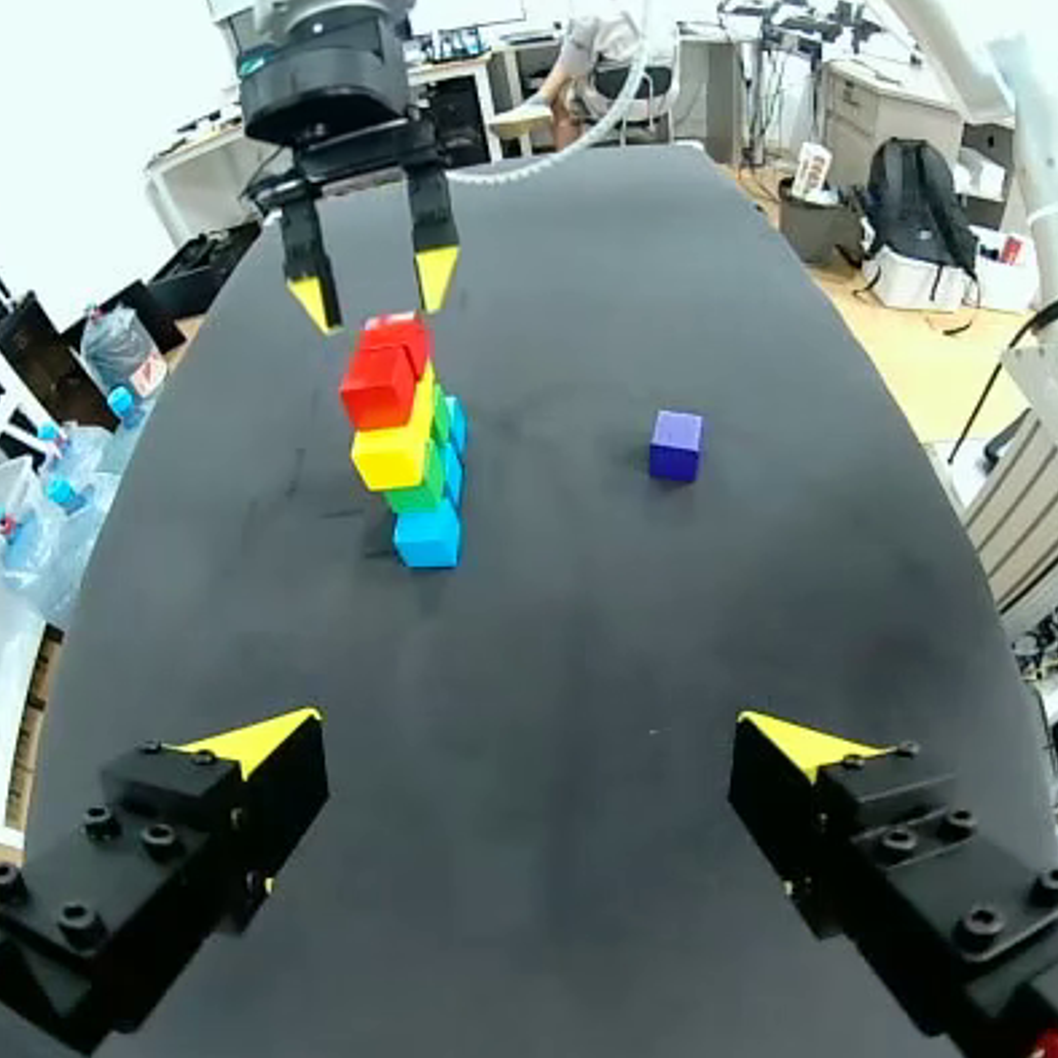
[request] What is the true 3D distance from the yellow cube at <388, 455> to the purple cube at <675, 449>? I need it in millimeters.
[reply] 168
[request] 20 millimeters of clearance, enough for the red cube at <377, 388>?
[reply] No
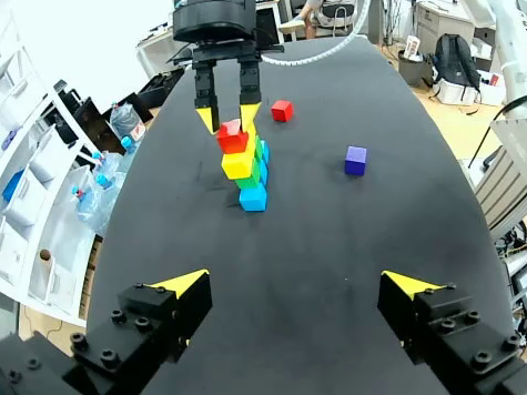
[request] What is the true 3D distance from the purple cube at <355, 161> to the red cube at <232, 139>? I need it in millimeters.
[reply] 175
